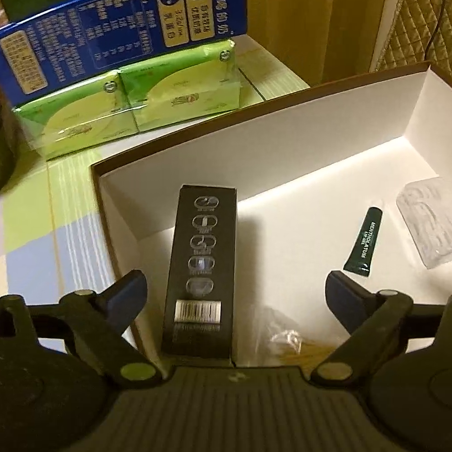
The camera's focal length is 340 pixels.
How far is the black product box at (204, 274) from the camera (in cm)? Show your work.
Real size: about 4.2 cm
Opposite edges: (169, 273), (234, 276)
Apparent size = sqrt((234 - 169)^2 + (276 - 273)^2) = 65 px
Distance = focal length * real size / apparent size = 340 * 4.2 / 65 = 22.0 cm
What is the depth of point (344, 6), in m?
0.653
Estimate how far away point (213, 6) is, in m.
0.304
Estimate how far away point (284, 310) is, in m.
0.270
